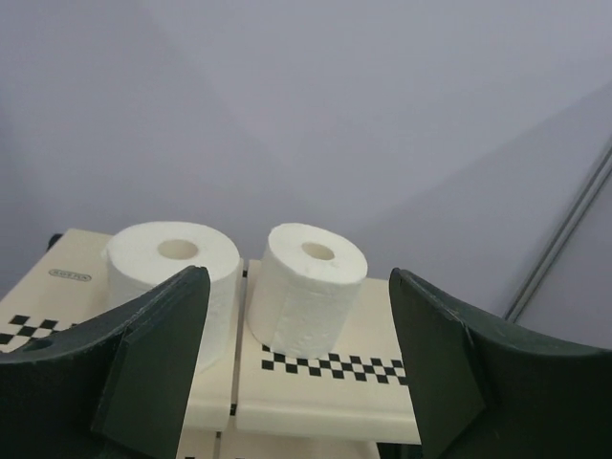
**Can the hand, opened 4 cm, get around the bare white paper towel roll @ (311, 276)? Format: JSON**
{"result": false}

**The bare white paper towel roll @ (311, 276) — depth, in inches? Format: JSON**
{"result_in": 13.5}

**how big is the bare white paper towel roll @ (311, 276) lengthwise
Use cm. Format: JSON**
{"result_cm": 14.0}

